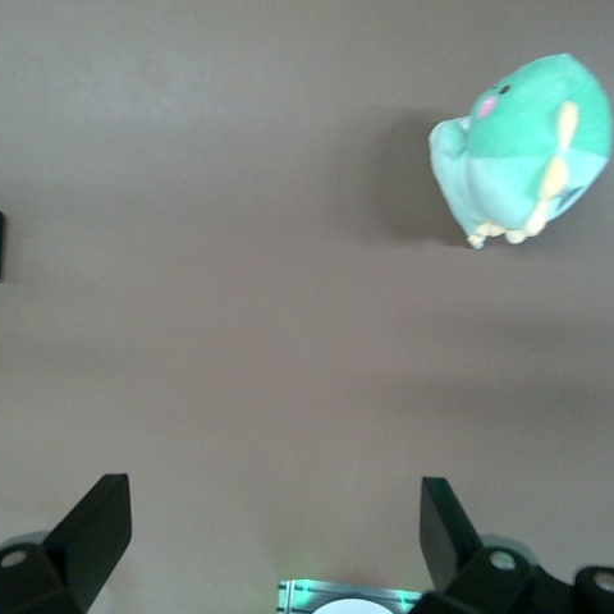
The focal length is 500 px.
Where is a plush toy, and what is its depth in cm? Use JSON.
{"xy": [512, 163], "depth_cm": 36.7}
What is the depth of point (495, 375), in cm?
57.8
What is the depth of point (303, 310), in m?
0.574
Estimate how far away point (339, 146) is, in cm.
52.9
